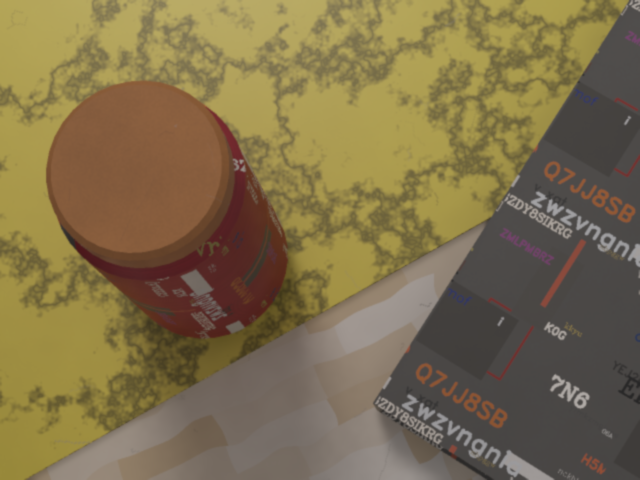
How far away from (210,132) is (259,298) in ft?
0.373

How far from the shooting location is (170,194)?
0.542 m

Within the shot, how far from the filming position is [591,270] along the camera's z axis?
2.104 feet

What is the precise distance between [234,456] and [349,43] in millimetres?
164

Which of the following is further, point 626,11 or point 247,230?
point 626,11

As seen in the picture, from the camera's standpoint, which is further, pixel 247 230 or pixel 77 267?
pixel 77 267

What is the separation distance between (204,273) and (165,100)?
0.058m

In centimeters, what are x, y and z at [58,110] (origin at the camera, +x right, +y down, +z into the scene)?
(-10.2, -5.0, 69.7)

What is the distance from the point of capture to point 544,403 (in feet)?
2.075

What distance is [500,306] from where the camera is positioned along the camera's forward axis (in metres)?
0.642

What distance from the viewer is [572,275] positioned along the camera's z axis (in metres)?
0.641

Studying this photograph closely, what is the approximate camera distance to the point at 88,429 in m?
0.668

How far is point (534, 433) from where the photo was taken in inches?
24.83

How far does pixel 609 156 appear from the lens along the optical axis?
65.0 centimetres

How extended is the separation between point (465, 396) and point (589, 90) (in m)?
0.122

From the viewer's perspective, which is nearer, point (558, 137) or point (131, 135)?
point (131, 135)

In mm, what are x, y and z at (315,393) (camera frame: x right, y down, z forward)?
(-2, 57, 664)
